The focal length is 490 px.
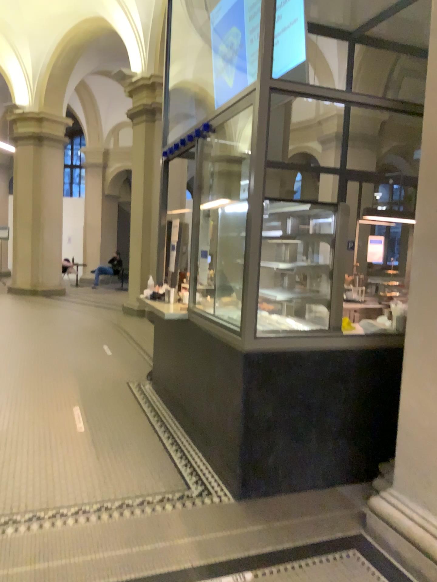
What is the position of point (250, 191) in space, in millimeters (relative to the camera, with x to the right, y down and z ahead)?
(195, -557, 2887)

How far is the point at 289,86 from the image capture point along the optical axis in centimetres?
294

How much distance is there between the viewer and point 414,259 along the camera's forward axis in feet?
8.16

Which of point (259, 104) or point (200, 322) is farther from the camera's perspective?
point (200, 322)

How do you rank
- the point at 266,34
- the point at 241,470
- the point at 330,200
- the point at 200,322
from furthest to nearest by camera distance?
the point at 200,322 > the point at 330,200 > the point at 241,470 > the point at 266,34

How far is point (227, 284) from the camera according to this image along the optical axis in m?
4.35

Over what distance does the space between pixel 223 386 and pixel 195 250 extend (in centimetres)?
127

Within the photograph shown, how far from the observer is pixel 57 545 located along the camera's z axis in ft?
7.97

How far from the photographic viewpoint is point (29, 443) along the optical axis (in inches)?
141

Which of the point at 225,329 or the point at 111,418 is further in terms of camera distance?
the point at 111,418

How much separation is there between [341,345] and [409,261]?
813 millimetres

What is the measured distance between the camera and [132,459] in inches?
135

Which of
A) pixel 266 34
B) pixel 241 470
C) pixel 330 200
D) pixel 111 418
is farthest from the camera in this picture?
pixel 111 418

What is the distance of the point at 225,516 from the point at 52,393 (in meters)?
2.52

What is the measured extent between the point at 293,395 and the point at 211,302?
1.15 m

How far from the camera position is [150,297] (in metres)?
4.28

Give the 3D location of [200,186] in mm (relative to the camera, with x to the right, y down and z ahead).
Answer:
(-141, -798, 3943)

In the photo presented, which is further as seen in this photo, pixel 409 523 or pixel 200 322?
pixel 200 322

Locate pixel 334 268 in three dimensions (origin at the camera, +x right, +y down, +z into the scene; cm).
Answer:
(80, -11, 331)

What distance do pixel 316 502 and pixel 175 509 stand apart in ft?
2.83

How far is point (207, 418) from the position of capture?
11.5 ft

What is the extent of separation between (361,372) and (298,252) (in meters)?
1.07

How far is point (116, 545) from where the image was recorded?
2449 mm
